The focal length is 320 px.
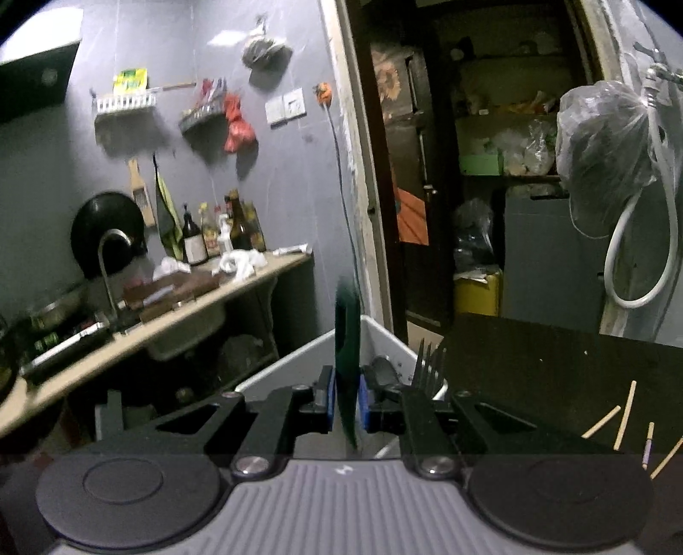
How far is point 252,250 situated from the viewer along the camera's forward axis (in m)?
1.054

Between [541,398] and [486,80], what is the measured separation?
1901 millimetres

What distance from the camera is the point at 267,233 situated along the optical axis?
1.175m

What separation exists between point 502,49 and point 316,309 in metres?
1.841

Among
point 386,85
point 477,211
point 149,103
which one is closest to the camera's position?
point 149,103

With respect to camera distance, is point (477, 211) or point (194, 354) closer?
point (194, 354)

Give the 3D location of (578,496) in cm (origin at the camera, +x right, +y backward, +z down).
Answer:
(4.1, -3.6, 3.5)

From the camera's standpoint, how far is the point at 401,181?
1613 millimetres

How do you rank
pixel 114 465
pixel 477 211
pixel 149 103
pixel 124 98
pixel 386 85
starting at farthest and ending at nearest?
pixel 477 211 → pixel 386 85 → pixel 149 103 → pixel 124 98 → pixel 114 465

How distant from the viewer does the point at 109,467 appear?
43 mm

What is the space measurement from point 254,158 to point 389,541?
3.948 feet

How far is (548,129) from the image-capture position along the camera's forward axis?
1359 millimetres

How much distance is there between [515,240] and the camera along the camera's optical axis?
3.266ft

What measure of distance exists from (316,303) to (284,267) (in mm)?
223

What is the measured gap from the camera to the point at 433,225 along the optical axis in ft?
5.206

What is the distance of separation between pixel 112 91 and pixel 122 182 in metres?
0.399

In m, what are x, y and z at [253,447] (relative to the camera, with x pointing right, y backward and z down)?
(-0.020, -0.061, 0.032)

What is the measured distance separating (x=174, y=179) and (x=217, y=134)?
0.853 feet

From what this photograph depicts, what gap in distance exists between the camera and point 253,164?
42.14 inches

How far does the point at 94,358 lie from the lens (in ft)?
1.918

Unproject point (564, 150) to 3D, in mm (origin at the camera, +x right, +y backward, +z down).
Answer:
(391, -418, -262)

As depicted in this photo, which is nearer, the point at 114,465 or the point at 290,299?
the point at 114,465
